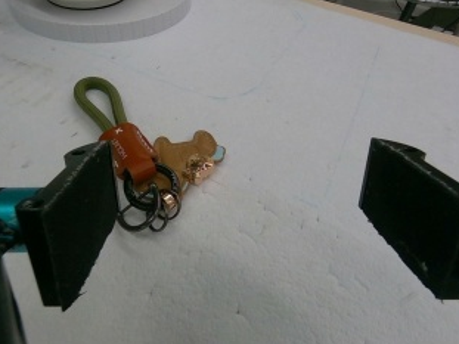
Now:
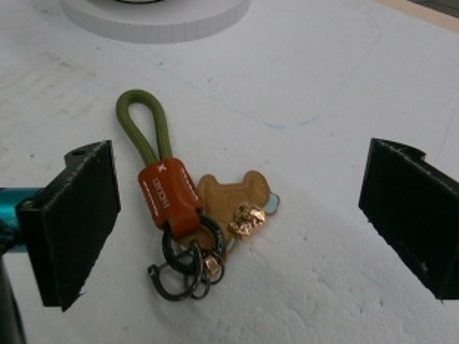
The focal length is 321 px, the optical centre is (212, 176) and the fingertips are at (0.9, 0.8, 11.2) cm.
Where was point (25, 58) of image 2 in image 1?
out of view
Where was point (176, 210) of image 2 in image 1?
[134, 161]
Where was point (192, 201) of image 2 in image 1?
[148, 153]
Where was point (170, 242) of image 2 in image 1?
[131, 188]
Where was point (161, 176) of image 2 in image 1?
[118, 136]
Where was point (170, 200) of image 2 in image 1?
[128, 152]
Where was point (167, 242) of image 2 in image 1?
[128, 187]
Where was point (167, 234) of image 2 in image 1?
[127, 182]
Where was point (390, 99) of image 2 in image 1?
[315, 72]
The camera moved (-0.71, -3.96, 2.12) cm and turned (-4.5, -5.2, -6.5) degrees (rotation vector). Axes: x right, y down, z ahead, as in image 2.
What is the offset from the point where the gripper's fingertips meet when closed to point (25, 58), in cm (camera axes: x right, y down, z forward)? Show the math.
Match in image 1: out of view, so can't triangulate
Estimated depth ≈ 21.6 cm
Right of the camera = (x − centre x) × depth / focal length = (25 − 212) × 21.6 / 321 = -12.6 cm
Down from the camera = (y − centre y) × depth / focal length = (58 − 176) × 21.6 / 321 = -7.9 cm
Offset = (right, down, depth) − fingertips = (-12.6, -7.9, 21.6) − (0.9, 0.8, 11.2) = (-13.5, -8.7, 10.4) cm
Between the fingers? no
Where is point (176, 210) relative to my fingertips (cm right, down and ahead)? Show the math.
Match in image 1: (134, 161)
Lens distortion: small
Corrected for the turn = (134, 161) rotated by (4.5, 5.2, 6.5) degrees = (167, 129)
Disparity in y = 129 − 210 = -81 px
Pixels from centre = 129 − 176 = -47 px
Depth = (focal length × move down − pixels from centre × move ahead) / disparity = (321 × (-3.96) − (-47) × 2.12) / (-81) = (-1271.16 − (-99.64)) / (-81) = -1171.52 / (-81) = 14.5 cm
Right of the camera = (x − centre x) × depth / focal length = (176 − 212) × 14.5 / 321 = -1.6 cm
Down from the camera = (y − centre y) × depth / focal length = (210 − 176) × 14.5 / 321 = 1.5 cm
Offset = (right, down, depth) − fingertips = (-1.6, 1.5, 14.5) − (0.9, 0.8, 11.2) = (-2.5, 0.7, 3.3) cm
Between the fingers? no
